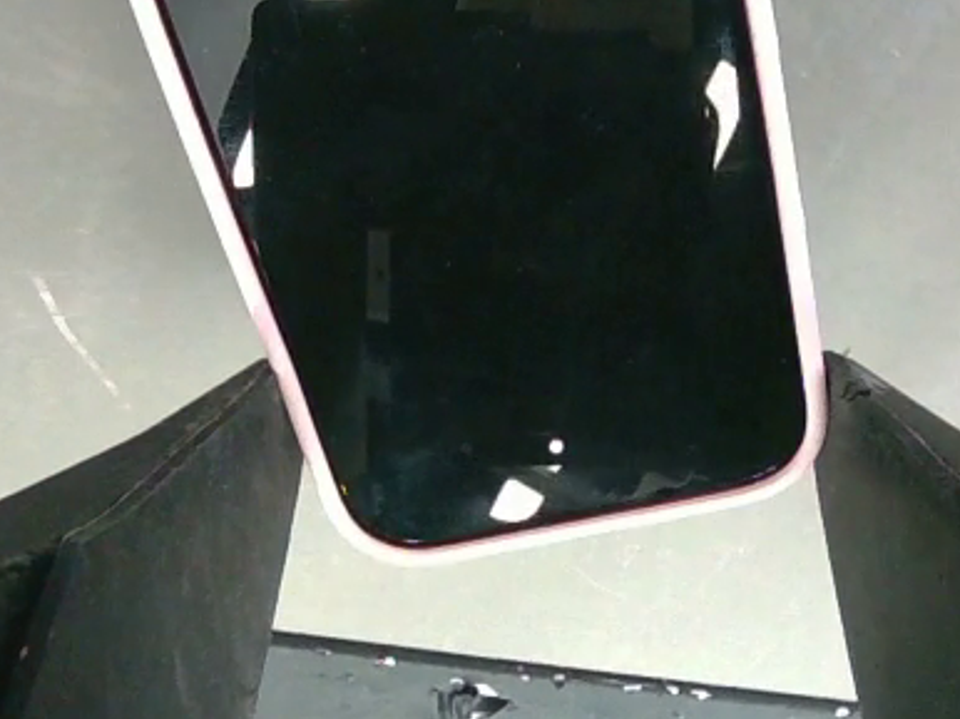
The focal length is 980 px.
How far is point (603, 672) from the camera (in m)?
0.26
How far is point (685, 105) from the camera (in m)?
0.12
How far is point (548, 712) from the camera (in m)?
0.26
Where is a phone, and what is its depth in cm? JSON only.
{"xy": [496, 167], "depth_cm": 12.2}
